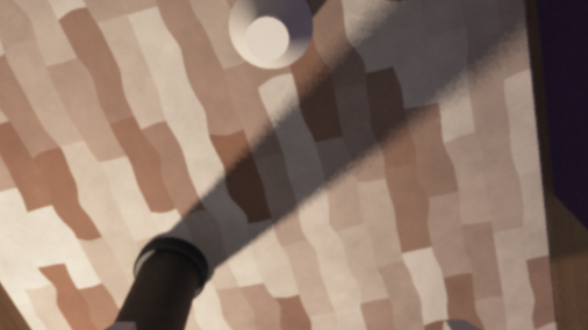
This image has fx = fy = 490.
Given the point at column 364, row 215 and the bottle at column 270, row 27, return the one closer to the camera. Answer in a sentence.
Between the bottle at column 270, row 27 and the point at column 364, row 215, the nearer to the camera turns out to be the bottle at column 270, row 27.
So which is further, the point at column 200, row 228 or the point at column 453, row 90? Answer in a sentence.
Of the point at column 200, row 228 and the point at column 453, row 90, the one farther from the camera is the point at column 200, row 228.
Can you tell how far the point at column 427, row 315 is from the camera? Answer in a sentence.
The z-distance from the camera to the point at column 427, row 315 is 63.5 centimeters.
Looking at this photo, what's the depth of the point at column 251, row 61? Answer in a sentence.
From the viewpoint of this photo, the point at column 251, row 61 is 38.3 centimeters away.
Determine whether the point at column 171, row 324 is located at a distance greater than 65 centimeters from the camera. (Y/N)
N
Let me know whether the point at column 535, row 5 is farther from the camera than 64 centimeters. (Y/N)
Y
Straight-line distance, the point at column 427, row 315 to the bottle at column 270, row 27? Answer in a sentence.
From the point at column 427, row 315 to the bottle at column 270, row 27 it is 45.7 centimeters.
